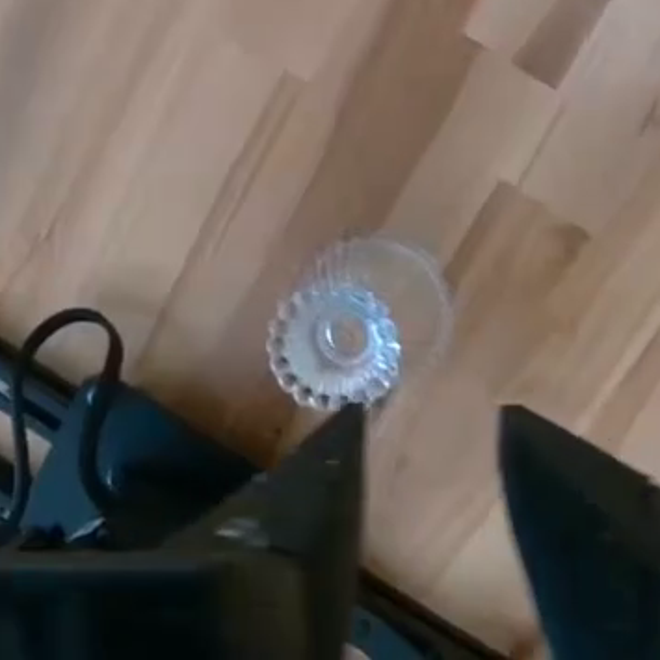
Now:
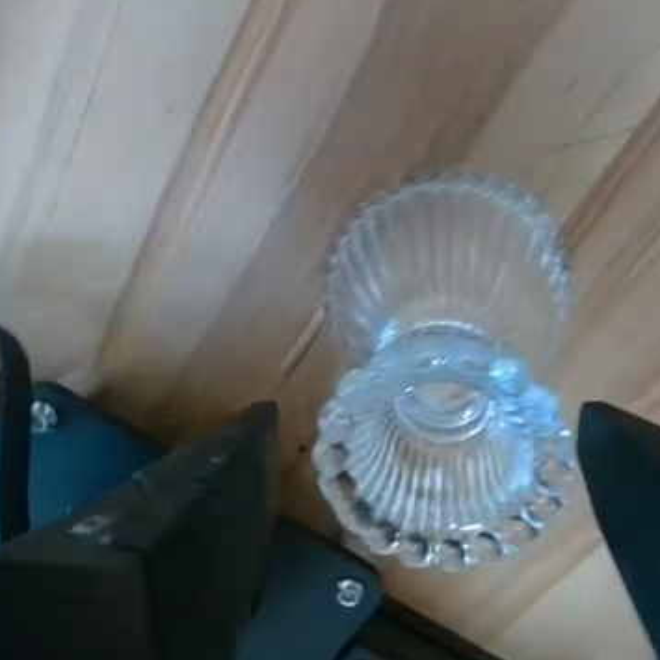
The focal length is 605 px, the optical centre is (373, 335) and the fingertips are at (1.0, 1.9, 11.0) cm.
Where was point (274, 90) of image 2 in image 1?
[261, 187]
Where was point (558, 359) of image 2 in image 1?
[452, 360]
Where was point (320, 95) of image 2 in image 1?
[290, 189]
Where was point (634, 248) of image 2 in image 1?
[492, 279]
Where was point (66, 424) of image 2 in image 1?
[116, 406]
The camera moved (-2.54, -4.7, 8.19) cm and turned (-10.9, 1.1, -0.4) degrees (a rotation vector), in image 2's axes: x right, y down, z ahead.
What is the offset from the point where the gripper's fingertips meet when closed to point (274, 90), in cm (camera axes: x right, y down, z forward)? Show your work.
Same point in image 1: (261, 187)
Lens distortion: small
With the camera's turn undone = (261, 187) rotated by (10.9, -1.1, 0.4) degrees = (242, 56)
Disparity in y = 56 - 90 = -34 px
Pixels from centre = 56 - 335 = -279 px
Depth = (focal length × move down - pixels from centre × move ahead) / disparity = (605 × (-4.7) - (-279) × 8.19) / (-34) = (-2843.5 - (-2285.01)) / (-34) = -558.49 / (-34) = 16.4 cm
Right of the camera = (x - centre x) × depth / focal length = (274 - 373) × 16.4 / 605 = -2.7 cm
Down from the camera = (y - centre y) × depth / focal length = (90 - 335) × 16.4 / 605 = -6.6 cm
Offset = (right, down, depth) - fingertips = (-2.7, -6.6, 16.4) - (1.0, 1.9, 11.0) = (-3.7, -8.5, 5.4) cm
Is that point where the fingertips would close? no
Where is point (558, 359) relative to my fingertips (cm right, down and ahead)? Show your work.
Same point in image 1: (452, 360)
Lens distortion: small
With the camera's turn undone = (452, 360) rotated by (10.9, -1.1, 0.4) degrees = (441, 245)
Disparity in x = 441 - 558 = -117 px
Pixels from centre = 441 - 373 = 68 px
Depth = (focal length × move right - pixels from centre × move ahead) / disparity = (605 × (-2.54) - 68 × 8.19) / (-117) = (-1536.7 - 556.92) / (-117) = -2093.62 / (-117) = 17.9 cm
Right of the camera = (x - centre x) × depth / focal length = (558 - 373) × 17.9 / 605 = 5.5 cm
Down from the camera = (y - centre y) × depth / focal length = (359 - 335) × 17.9 / 605 = 0.7 cm
Offset = (right, down, depth) - fingertips = (5.5, 0.7, 17.9) - (1.0, 1.9, 11.0) = (4.5, -1.2, 6.9) cm
Is that point where the fingertips would close? no
